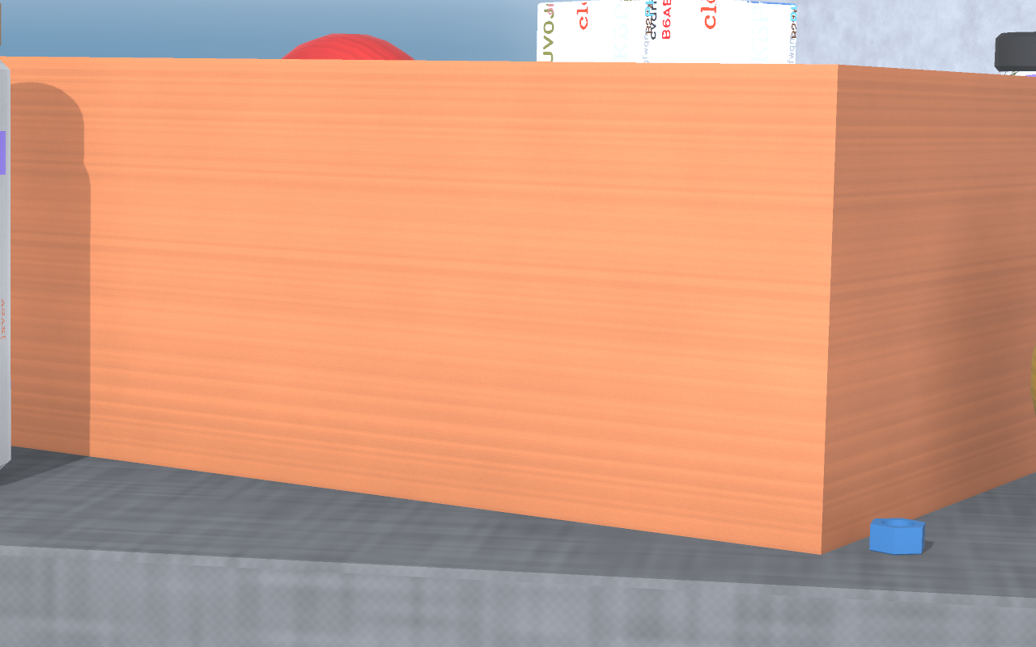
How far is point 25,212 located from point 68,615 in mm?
184

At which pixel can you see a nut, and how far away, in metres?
[897,536], 0.552 metres

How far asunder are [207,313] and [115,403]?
4.6cm

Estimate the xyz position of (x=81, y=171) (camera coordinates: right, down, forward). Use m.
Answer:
(-0.131, -0.046, 0.671)

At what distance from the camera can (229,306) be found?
64.4 centimetres

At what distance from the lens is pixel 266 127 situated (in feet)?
2.075

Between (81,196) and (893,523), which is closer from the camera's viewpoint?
(893,523)

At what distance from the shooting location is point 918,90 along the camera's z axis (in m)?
0.584

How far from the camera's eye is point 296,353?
2.076 feet

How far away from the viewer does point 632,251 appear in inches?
22.56

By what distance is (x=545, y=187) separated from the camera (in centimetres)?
58.5

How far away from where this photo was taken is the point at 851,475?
56.4 cm

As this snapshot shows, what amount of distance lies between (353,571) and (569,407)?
0.087 metres

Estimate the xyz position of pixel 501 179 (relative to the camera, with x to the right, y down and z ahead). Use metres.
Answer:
(-0.004, -0.038, 0.592)

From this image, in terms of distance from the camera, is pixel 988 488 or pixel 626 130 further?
pixel 988 488

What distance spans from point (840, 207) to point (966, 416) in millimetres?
111

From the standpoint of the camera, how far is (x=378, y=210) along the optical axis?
0.614 meters

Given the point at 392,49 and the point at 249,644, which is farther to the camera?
the point at 392,49
